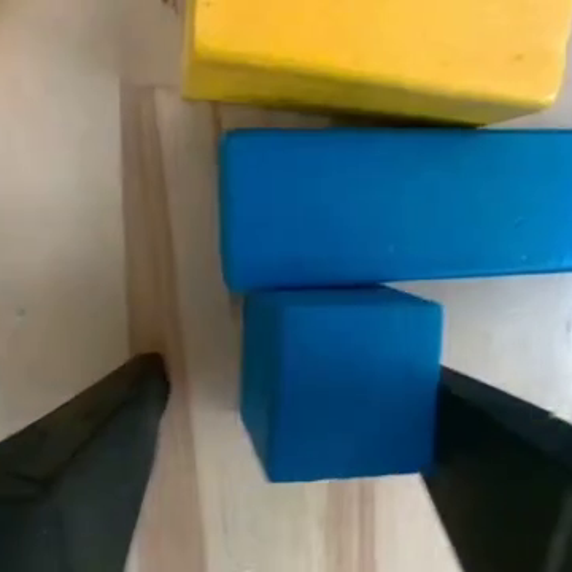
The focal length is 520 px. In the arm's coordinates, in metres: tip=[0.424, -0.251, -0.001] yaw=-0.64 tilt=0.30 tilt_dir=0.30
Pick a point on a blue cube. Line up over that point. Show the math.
Blue cube: at (418, 399)
Where the gripper would land: (287, 375)
Gap right in the picture ≈ 0.014 m
Gap up in the picture ≈ 0.003 m
Picture right, in the arm's axes = (cos(yaw), sin(yaw)) = (cos(-0.64), sin(-0.64)) = (0.802, -0.597)
Picture up, in the arm's axes = (-sin(yaw), cos(yaw)) = (0.597, 0.802)
Move = gap right * picture right + gap up * picture up = 0.014 * (0.802, -0.597) + 0.003 * (0.597, 0.802) = (0.013, -0.006) m
New position = tip + move = (0.424, -0.251) + (0.013, -0.006) = (0.437, -0.257) m
Distance to move = sqrt(0.013^2 + (-0.006)^2) = 0.014 m
Lined up before the move (within 0.02 m)? 0.014 < 0.02, so yes
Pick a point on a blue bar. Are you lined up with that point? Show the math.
Blue bar: at (434, 208)
Where the gripper would land: (287, 375)
Gap right in the picture ≈ 0.023 m
Gap up in the picture ≈ 0.035 m
Picture right, in the arm's axes = (cos(yaw), sin(yaw)) = (cos(-0.64), sin(-0.64)) = (0.802, -0.597)
Picture up, in the arm's axes = (-sin(yaw), cos(yaw)) = (0.597, 0.802)
Move = gap right * picture right + gap up * picture up = 0.023 * (0.802, -0.597) + 0.035 * (0.597, 0.802) = (0.039, 0.014) m
New position = tip + move = (0.424, -0.251) + (0.039, 0.014) = (0.463, -0.237) m
Distance to move = sqrt(0.039^2 + 0.014^2) = 0.041 m
Lined up (within 0.02 m)? 0.041 >= 0.02, so no
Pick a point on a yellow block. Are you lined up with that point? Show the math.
Yellow block: at (378, 56)
Where the gripper would land: (287, 375)
Gap right in the picture ≈ 0.005 m
Gap up in the picture ≈ 0.056 m
Picture right, in the arm's axes = (cos(yaw), sin(yaw)) = (cos(-0.64), sin(-0.64)) = (0.802, -0.597)
Picture up, in the arm's axes = (-sin(yaw), cos(yaw)) = (0.597, 0.802)
Move = gap right * picture right + gap up * picture up = 0.005 * (0.802, -0.597) + 0.056 * (0.597, 0.802) = (0.037, 0.042) m
New position = tip + move = (0.424, -0.251) + (0.037, 0.042) = (0.461, -0.209) m
Distance to move = sqrt(0.037^2 + 0.042^2) = 0.056 m
Lined up (within 0.02 m)? 0.056 >= 0.02, so no
